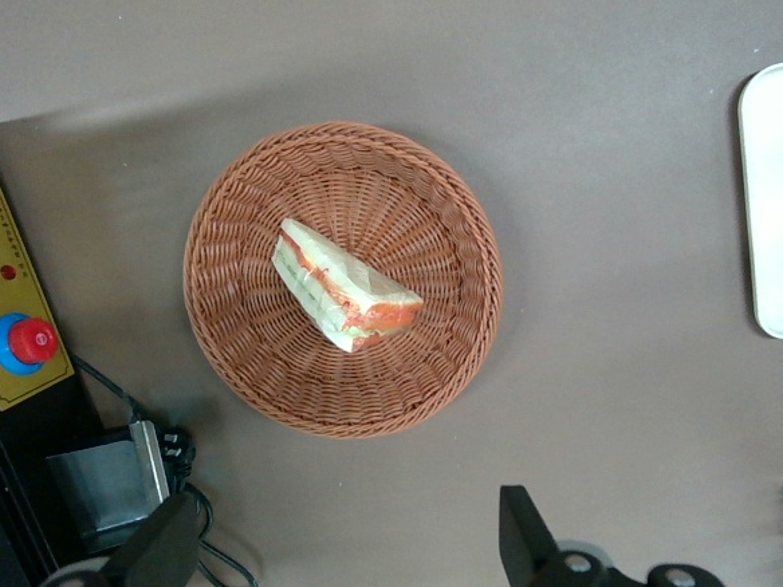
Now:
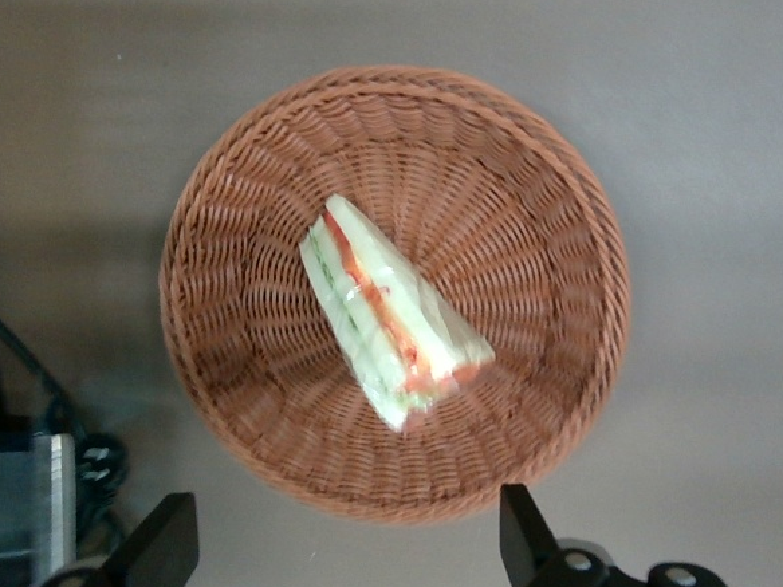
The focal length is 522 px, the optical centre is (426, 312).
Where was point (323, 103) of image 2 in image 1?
[261, 162]
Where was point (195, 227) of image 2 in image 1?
[199, 262]
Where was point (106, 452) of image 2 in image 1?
[177, 437]
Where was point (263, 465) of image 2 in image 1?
[283, 415]
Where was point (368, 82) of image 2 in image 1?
[285, 141]
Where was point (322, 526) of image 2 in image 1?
[341, 459]
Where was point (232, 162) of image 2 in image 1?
[213, 214]
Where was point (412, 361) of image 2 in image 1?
[347, 307]
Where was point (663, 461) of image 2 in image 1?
[572, 352]
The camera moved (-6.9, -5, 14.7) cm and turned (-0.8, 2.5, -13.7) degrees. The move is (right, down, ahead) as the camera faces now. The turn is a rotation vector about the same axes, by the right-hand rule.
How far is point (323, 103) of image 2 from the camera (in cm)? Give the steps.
Match in image 1: (261, 162)
Lens distortion: small
Corrected for the turn = (261, 162) rotated by (0.8, -2.5, 13.7) degrees = (277, 114)
Shift in x = 277 - 323 = -46 px
Pixels from centre = 277 - 426 = -149 px
Depth = (focal length * move right - pixels from centre * move ahead) / shift = (522 * (-6.9) - (-149) * 14.7) / (-46) = (-3601.8 - (-2190.3)) / (-46) = -1411.5 / (-46) = 30.7 cm
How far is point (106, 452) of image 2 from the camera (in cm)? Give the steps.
Match in image 1: (177, 437)
Lens distortion: small
Corrected for the turn = (177, 437) rotated by (0.8, -2.5, 13.7) degrees = (127, 366)
Shift in y = 366 - 452 = -86 px
Pixels from centre = 366 - 312 = 54 px
Depth = (focal length * move down - pixels from centre * move ahead) / shift = (522 * (-5) - 54 * 14.7) / (-86) = (-2610 - 793.8) / (-86) = -3403.8 / (-86) = 39.6 cm
